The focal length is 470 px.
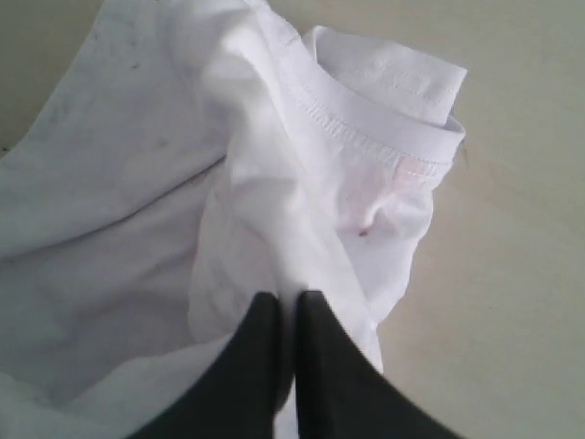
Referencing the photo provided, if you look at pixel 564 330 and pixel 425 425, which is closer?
pixel 425 425

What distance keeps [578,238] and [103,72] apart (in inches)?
11.18

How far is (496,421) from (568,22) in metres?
0.224

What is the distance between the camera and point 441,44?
0.266 metres

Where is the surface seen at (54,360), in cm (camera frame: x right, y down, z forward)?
(-12.8, 7.5, 25.8)

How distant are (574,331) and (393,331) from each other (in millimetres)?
96

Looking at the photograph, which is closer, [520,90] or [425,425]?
[425,425]

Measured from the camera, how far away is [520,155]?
0.264 m

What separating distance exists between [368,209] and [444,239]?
6.2cm

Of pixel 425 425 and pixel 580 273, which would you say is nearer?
pixel 425 425

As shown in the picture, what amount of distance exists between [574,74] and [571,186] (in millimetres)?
63

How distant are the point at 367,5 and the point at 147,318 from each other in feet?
0.695

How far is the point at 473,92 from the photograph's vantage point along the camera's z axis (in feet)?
0.875

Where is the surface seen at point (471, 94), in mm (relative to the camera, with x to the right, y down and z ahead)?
(102, -71, 267)

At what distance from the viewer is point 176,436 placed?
6.2 centimetres

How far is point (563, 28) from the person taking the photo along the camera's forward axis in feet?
0.862

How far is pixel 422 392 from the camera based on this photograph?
268 millimetres

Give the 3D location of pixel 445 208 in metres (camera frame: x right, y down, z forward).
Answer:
(0.087, -0.006, 0.267)

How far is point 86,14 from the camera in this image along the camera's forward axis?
288 mm

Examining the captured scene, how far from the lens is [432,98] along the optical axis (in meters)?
0.230

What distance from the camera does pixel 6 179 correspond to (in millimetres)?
266
